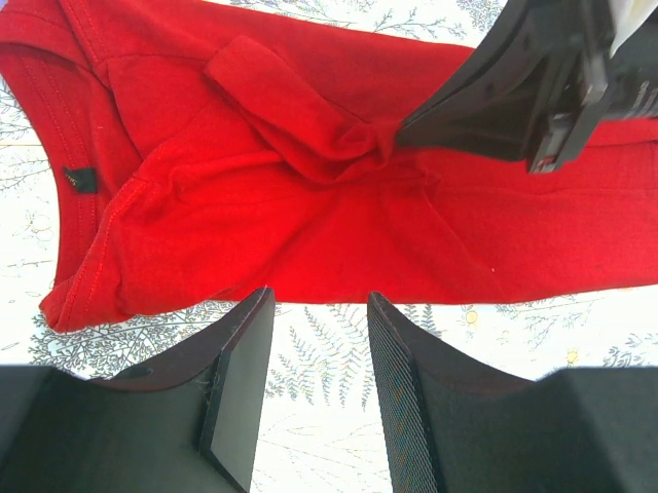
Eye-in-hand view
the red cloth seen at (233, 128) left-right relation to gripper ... Left.
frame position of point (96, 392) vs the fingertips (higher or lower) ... Lower.
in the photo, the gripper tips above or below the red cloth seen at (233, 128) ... Below.
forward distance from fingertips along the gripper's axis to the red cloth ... 15.2 cm.
